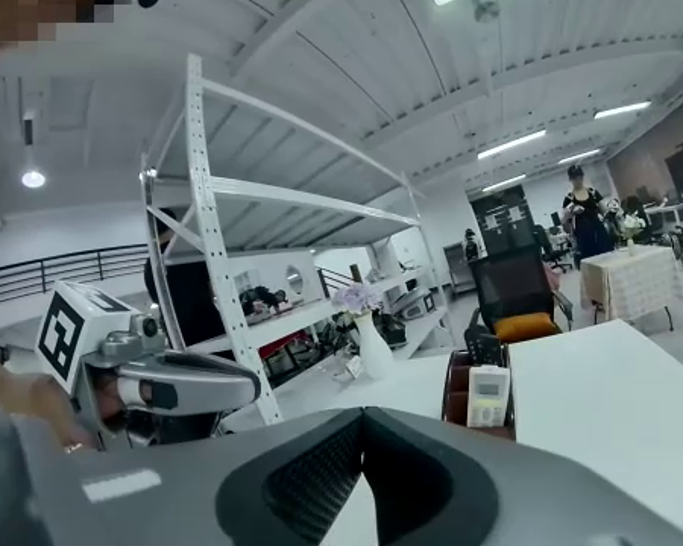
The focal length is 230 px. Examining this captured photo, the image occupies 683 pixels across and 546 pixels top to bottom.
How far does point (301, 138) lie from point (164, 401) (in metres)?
1.263

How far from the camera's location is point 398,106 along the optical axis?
2.384 m

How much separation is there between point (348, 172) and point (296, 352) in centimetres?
243.2

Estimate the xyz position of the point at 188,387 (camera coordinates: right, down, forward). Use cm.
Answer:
(-10.9, 7.7, 13.6)

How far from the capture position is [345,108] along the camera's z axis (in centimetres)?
226.4

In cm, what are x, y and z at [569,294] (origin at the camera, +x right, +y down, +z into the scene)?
(321.2, 23.5, 235.1)

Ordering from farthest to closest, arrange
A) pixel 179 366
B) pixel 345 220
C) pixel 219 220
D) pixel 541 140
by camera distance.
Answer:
pixel 541 140 → pixel 345 220 → pixel 219 220 → pixel 179 366

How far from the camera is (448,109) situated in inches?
88.61

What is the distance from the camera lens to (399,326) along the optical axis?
1.357 meters

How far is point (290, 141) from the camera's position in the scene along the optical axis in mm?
1117

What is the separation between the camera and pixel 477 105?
2462mm

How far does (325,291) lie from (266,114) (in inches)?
153.02

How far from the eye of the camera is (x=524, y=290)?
3.985 ft

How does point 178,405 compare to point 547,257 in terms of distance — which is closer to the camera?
point 178,405

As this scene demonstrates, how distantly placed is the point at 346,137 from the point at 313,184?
60.21 inches

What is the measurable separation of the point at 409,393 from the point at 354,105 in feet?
8.998

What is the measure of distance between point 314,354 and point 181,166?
8.147 ft

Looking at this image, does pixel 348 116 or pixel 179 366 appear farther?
pixel 348 116

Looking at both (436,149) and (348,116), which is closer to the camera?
(348,116)

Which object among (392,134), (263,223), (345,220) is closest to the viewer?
(263,223)

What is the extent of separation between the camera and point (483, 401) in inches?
9.52

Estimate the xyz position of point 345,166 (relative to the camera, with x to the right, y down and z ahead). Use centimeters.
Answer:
(1.7, -73.5, 152.8)

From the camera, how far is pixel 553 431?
208 millimetres
